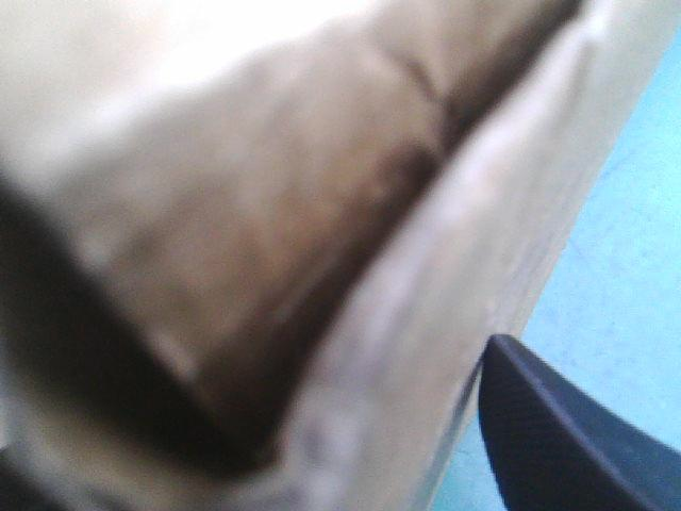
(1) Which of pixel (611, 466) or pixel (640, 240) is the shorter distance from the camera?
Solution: pixel (611, 466)
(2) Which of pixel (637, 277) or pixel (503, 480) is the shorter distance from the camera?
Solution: pixel (503, 480)
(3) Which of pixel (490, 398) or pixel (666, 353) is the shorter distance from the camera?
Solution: pixel (490, 398)
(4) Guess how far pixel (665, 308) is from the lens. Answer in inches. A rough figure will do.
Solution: 8
